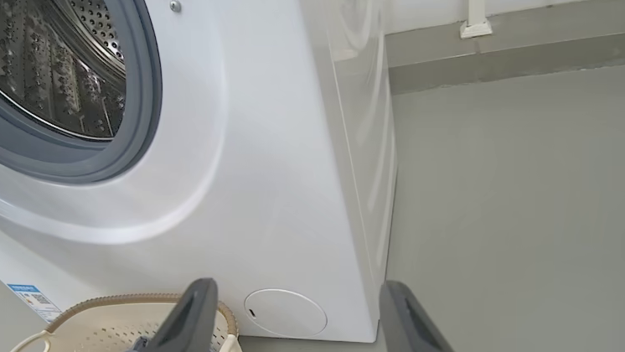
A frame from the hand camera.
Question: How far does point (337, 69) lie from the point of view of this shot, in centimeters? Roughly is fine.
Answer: ~35cm

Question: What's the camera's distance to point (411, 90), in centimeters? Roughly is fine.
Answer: ~105cm

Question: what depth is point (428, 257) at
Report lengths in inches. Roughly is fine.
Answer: ~24in

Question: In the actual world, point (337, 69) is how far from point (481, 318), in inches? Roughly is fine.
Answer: ~14in

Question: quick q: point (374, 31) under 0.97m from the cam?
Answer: yes

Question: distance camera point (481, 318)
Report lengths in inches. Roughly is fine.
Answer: ~20in

